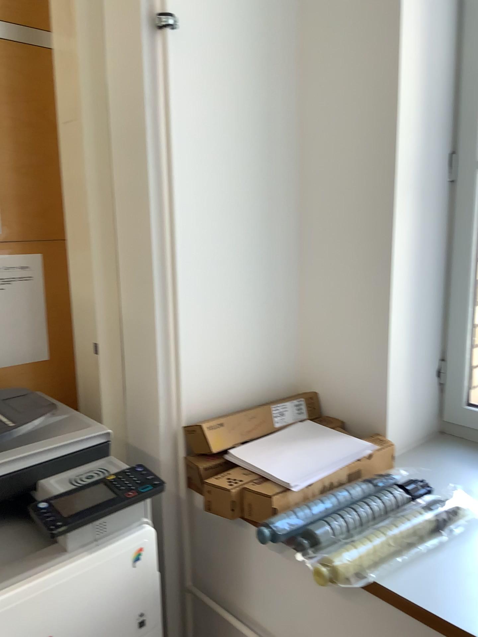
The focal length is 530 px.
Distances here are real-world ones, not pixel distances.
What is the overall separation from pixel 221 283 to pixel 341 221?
385mm

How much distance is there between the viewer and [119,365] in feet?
4.50

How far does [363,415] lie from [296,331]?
0.32m

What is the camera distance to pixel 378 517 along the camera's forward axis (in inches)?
43.4

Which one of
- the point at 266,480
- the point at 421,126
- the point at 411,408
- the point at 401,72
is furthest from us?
the point at 411,408

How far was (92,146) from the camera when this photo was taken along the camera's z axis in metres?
1.30

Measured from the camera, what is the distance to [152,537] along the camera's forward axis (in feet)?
3.32

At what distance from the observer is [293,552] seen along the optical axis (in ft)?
3.48

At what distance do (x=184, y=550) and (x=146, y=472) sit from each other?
0.48m

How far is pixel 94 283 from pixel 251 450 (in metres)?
0.58

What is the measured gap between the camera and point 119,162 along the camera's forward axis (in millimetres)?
1290

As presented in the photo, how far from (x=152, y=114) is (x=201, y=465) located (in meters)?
0.82

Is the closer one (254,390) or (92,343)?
(92,343)

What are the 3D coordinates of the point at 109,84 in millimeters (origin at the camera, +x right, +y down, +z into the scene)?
(-306, -540, 1262)

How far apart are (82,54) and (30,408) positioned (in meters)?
0.83

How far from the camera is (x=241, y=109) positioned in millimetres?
1359

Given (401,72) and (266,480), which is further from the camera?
(401,72)

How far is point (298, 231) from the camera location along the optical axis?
157 cm

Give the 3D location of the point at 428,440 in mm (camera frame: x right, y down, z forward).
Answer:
(561, 381, 1565)

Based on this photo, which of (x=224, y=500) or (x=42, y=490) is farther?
(x=224, y=500)

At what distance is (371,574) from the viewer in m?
0.99

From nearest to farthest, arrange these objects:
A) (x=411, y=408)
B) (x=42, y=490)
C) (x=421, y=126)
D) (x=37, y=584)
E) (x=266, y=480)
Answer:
1. (x=37, y=584)
2. (x=42, y=490)
3. (x=266, y=480)
4. (x=421, y=126)
5. (x=411, y=408)

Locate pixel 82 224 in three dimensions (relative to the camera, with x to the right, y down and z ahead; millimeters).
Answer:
(-391, -220, 1332)
